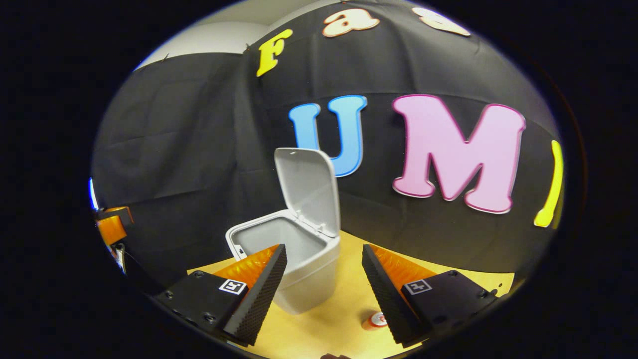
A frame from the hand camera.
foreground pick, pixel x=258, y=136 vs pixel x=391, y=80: pixel x=391, y=80
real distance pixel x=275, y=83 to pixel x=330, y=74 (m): 0.289
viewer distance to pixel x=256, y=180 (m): 0.718
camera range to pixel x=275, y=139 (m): 0.697
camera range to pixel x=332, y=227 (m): 0.285
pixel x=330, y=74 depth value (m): 0.413
